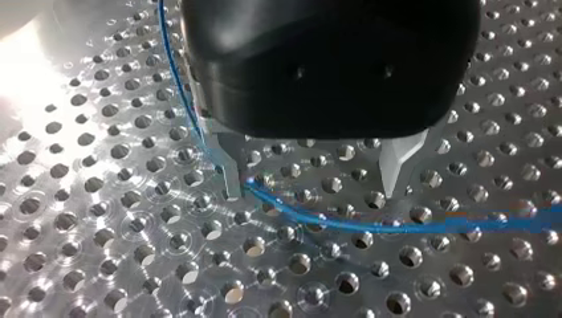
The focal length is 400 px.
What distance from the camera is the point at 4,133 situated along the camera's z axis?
8.01 inches

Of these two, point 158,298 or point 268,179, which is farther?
point 268,179

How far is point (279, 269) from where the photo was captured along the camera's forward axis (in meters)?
0.162

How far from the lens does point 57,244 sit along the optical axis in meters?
0.170

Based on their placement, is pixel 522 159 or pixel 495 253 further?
pixel 522 159

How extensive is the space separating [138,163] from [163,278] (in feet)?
0.195

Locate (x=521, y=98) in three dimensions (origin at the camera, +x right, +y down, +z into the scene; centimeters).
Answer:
(12.1, -3.7, 20.7)

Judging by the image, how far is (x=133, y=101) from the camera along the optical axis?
8.38 inches

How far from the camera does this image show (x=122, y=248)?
169 mm

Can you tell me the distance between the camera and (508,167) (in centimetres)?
18.5

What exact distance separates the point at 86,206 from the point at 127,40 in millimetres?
110

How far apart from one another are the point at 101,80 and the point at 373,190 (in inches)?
6.21

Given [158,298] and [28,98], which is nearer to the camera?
[158,298]

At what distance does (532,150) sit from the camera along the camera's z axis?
0.190 metres

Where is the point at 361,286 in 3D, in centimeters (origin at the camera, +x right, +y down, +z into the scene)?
(3.0, 4.5, 15.8)

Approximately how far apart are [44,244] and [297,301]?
0.358ft

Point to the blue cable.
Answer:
(345, 223)

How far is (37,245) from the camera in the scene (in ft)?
0.559
